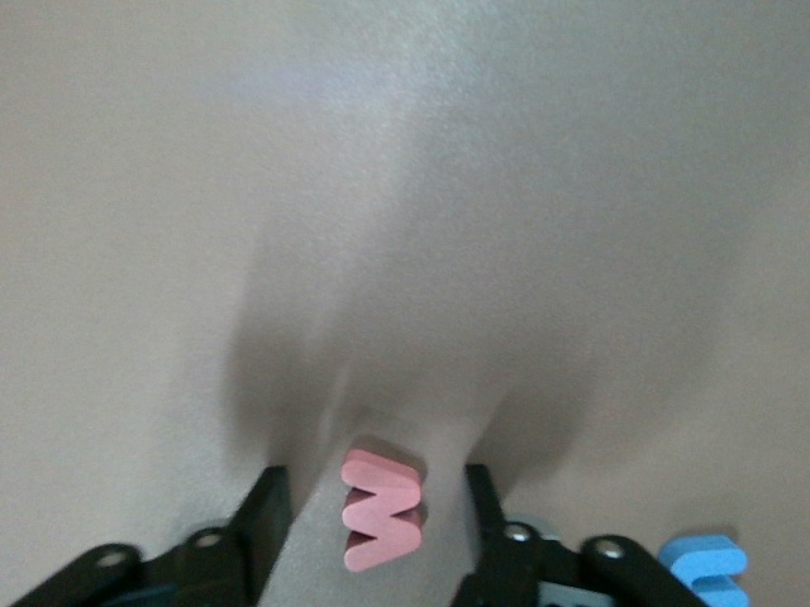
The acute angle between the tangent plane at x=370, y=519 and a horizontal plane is 3°.
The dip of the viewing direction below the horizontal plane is 84°.
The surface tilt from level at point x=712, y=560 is 4°.
